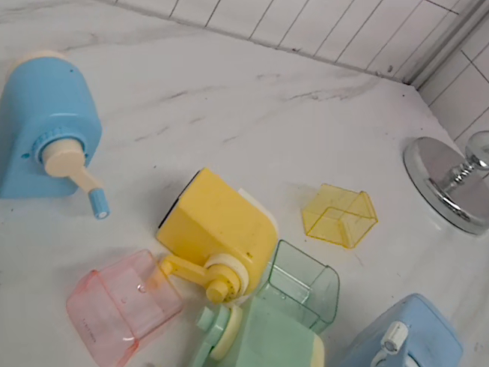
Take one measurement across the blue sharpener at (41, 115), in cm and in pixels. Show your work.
Actual span ≈ 9.5 cm
Edge pixels: (36, 57), (49, 197)
Span in pixels = √((49 - 36)² + (197 - 57)²) = 141 px
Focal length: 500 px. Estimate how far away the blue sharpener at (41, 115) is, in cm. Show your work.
Depth = focal length · actual span / span in pixels = 500 · 9.5 / 141 = 33.7 cm
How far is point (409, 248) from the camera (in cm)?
57.1
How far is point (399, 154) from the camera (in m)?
0.707
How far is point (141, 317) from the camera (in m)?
0.321
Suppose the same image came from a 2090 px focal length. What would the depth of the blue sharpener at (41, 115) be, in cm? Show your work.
Depth = focal length · actual span / span in pixels = 2090 · 9.5 / 141 = 140.8 cm
